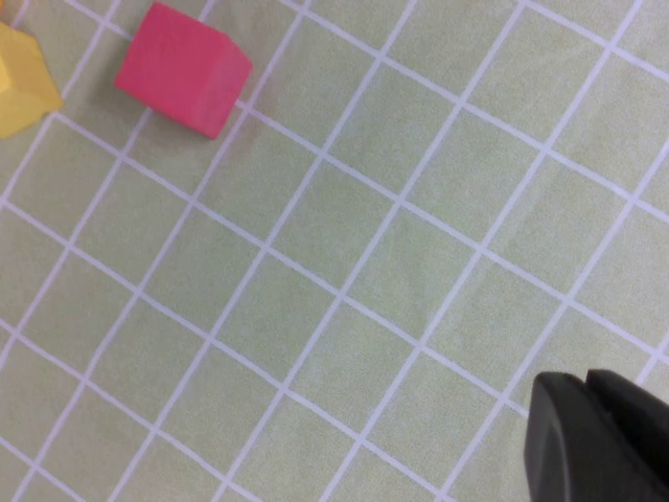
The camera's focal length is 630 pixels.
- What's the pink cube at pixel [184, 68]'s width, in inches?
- 1.8in or so.
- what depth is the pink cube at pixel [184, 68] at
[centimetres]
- Close to 24.5cm.
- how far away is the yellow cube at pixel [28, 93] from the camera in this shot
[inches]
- It's about 10.5in away.
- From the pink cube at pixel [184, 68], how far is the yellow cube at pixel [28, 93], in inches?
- About 2.9in.
